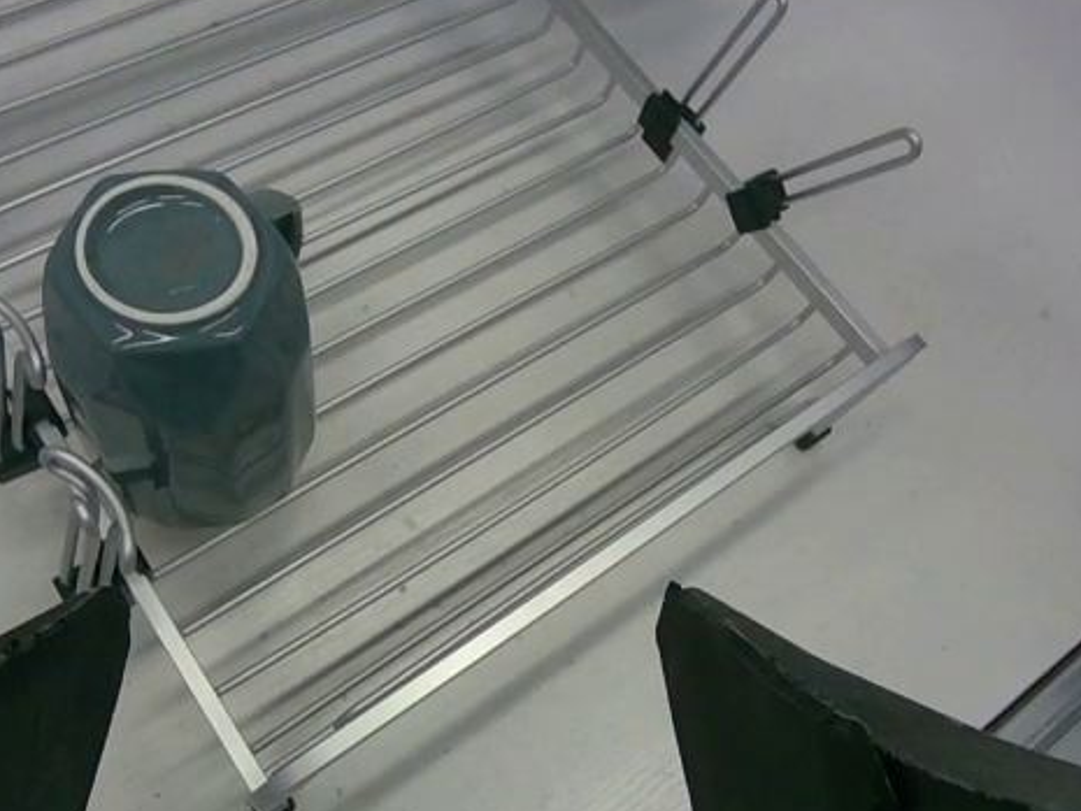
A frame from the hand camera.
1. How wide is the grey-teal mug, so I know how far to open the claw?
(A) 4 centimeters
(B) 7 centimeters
(B)
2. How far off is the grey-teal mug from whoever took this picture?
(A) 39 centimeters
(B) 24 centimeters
(B)
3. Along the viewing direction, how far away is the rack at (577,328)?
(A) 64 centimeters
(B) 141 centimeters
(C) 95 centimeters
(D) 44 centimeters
(D)
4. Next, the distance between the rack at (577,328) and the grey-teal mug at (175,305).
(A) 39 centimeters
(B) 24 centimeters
(B)
